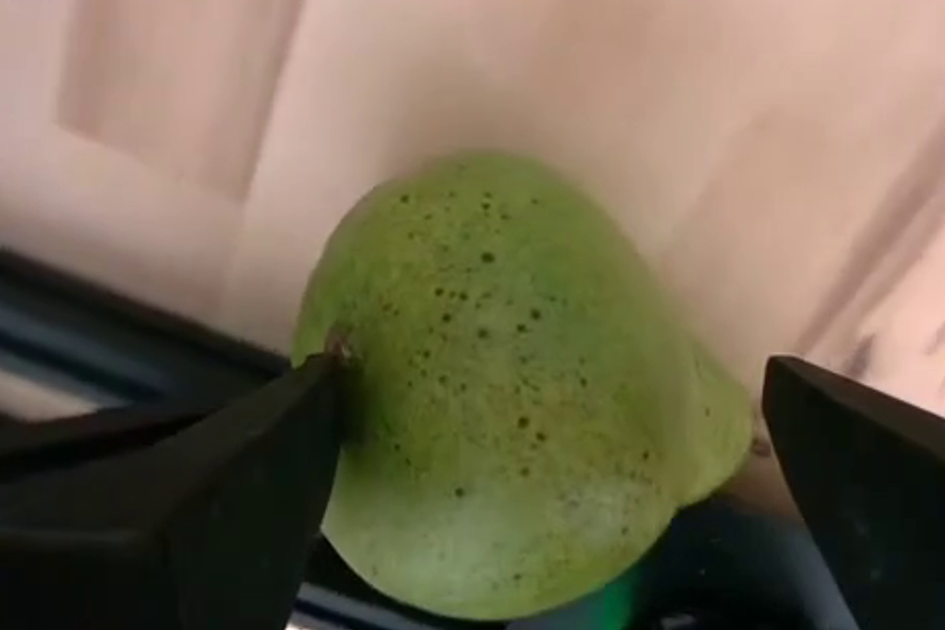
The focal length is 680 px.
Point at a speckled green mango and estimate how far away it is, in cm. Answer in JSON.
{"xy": [506, 386], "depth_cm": 9.7}
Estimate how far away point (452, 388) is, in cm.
9.7
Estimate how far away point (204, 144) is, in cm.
15.1
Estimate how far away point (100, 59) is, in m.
0.143
